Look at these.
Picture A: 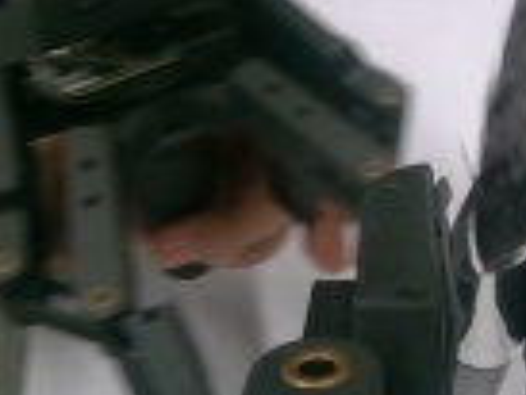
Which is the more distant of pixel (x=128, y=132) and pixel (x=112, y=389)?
pixel (x=112, y=389)
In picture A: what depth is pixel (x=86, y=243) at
approx. 7.3 inches
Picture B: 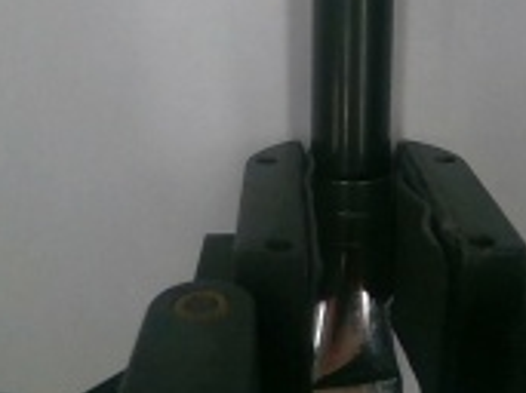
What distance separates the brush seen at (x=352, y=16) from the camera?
approx. 3.2 inches
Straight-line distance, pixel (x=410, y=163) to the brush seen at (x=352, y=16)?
approx. 0.8 inches
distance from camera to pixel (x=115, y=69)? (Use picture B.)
approx. 4.3 inches
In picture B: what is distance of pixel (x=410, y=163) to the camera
approx. 3.4 inches
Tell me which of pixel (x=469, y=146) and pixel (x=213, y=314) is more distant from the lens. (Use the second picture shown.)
pixel (x=469, y=146)
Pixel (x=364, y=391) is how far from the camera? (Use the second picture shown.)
approx. 3.4 inches
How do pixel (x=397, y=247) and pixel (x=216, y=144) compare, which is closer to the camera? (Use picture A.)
pixel (x=397, y=247)
